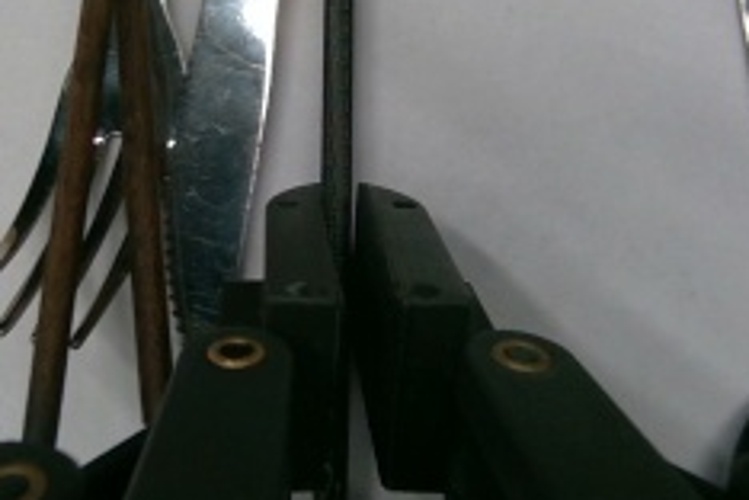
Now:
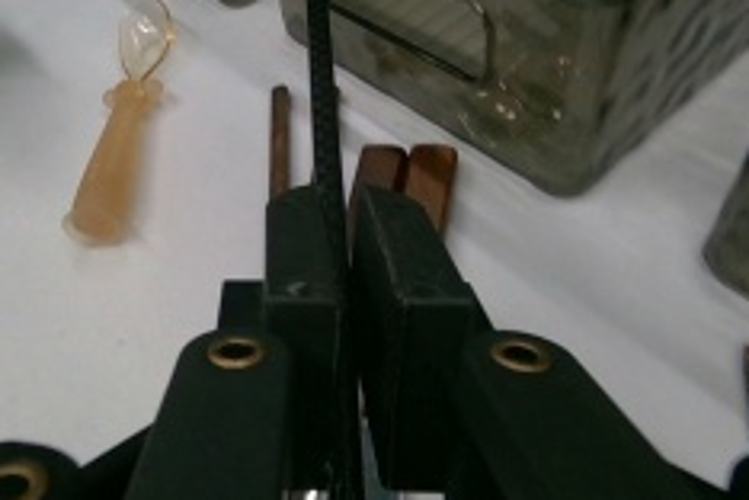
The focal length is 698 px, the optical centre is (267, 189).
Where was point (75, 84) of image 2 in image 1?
out of view
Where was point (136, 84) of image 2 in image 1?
out of view
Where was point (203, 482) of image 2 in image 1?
on the gripper
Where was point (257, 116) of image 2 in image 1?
out of view
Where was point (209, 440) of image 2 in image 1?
on the gripper
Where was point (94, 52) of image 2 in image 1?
out of view
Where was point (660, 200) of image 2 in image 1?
out of view
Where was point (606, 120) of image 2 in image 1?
out of view
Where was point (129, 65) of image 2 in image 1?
out of view
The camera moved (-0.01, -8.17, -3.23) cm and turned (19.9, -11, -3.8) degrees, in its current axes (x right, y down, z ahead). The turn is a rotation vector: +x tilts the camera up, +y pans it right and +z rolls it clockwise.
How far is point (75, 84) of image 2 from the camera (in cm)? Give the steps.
Match in image 1: out of view, so can't triangulate
Depth ≈ 31.9 cm
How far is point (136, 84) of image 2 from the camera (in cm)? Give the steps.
Match in image 1: out of view, so can't triangulate
Depth ≈ 29.0 cm
